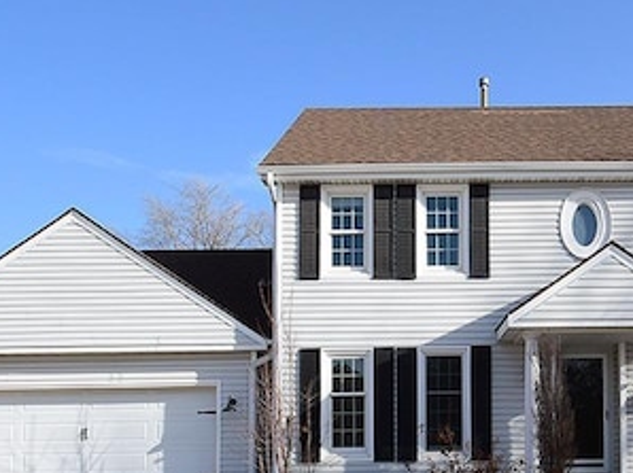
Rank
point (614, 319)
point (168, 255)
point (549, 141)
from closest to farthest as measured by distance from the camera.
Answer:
point (614, 319) < point (549, 141) < point (168, 255)

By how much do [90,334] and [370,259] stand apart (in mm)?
4879

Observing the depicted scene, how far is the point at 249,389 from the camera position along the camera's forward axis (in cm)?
1738

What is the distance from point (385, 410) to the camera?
16768mm

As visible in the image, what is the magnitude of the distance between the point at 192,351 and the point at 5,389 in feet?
11.0

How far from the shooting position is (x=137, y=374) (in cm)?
1761

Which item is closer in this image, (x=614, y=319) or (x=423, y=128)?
(x=614, y=319)

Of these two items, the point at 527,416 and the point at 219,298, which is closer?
the point at 527,416

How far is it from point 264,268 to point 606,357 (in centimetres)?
713

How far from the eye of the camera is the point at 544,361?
48.3 feet

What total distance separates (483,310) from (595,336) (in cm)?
196

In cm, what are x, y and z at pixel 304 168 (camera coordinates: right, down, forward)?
(-18, -115, 1721)

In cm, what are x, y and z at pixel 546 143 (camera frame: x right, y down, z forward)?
(415, -169, 1771)

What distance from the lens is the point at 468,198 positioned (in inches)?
676

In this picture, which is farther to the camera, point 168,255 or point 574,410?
point 168,255

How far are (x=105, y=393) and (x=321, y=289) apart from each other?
4130mm

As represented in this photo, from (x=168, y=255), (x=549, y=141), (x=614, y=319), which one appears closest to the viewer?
(x=614, y=319)

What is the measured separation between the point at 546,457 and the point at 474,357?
290 centimetres

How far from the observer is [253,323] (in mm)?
18434

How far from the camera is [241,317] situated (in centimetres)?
1861

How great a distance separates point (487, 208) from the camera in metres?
17.1

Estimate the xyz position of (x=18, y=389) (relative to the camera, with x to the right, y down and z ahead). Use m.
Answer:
(-5.06, 2.63, 17.94)

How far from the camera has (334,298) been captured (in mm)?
17176
